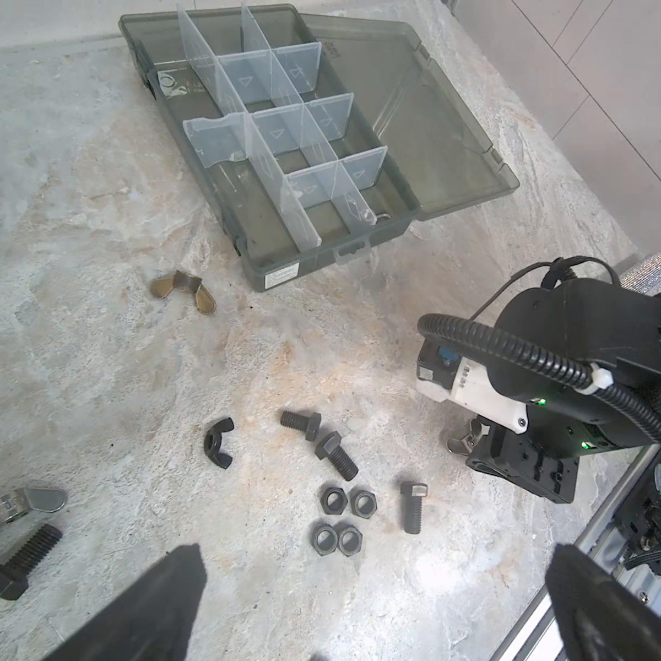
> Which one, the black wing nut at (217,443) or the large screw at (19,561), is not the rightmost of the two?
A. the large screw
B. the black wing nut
A. the large screw
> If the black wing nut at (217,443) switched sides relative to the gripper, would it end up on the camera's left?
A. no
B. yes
A. no
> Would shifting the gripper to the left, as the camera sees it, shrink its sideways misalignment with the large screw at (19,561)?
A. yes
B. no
A. yes
